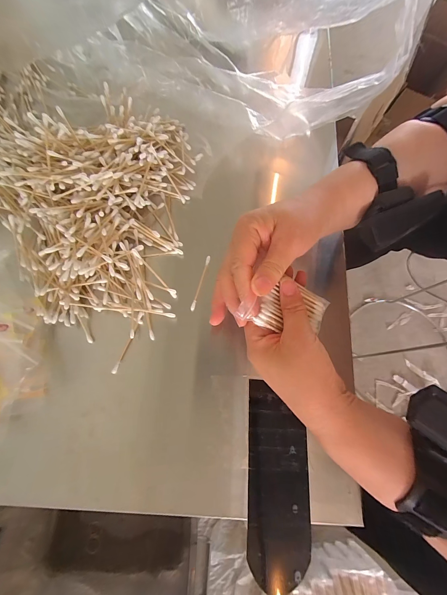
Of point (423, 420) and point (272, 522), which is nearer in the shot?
point (423, 420)

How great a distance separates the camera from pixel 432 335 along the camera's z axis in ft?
2.500

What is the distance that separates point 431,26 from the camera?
645 mm

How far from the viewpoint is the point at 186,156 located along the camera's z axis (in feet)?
1.161

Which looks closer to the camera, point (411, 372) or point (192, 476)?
point (192, 476)

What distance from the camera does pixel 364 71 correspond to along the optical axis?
1.109 m

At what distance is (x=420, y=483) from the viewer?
0.171m

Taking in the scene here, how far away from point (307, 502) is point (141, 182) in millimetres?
394

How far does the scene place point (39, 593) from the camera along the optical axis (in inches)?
21.58

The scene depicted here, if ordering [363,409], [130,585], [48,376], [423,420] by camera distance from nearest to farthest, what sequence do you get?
1. [423,420]
2. [363,409]
3. [48,376]
4. [130,585]

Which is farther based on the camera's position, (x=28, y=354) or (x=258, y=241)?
(x=28, y=354)

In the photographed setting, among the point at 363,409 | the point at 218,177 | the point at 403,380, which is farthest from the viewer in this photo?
the point at 403,380

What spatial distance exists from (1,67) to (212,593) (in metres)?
1.192

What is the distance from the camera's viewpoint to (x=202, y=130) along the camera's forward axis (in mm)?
375

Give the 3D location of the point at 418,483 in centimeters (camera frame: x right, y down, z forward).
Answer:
(13.5, 12.9, 17.2)

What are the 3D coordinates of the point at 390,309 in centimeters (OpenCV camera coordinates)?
(52.4, 3.8, 78.4)

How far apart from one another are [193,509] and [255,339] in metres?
0.173

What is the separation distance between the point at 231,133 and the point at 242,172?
0.059 m

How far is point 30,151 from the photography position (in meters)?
0.293

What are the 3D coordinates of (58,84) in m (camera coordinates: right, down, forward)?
(-0.244, -0.316, 0.381)

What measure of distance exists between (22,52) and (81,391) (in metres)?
0.647

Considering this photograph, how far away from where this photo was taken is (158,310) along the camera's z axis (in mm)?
292

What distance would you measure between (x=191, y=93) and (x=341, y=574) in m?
0.907
